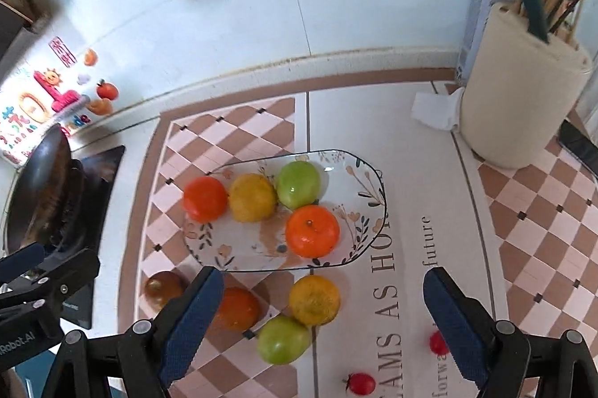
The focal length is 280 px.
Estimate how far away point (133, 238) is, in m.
0.389
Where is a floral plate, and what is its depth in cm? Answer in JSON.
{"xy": [229, 244], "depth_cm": 35.2}
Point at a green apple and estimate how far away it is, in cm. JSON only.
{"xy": [283, 339], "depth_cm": 25.7}
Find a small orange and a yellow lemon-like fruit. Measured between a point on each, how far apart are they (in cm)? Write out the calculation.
Small orange: at (313, 226), depth ≈ 29.6 cm
Yellow lemon-like fruit: at (251, 194), depth ≈ 31.9 cm
Gap in the image plane ≈ 8.2 cm
Depth gap = 31.9 - 29.6 = 2.3 cm
Distance = √(gap in the image plane² + depth gap²) = √(8.2² + 2.3²) = 8.5 cm
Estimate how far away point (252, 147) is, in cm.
42.7
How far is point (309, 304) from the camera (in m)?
0.266
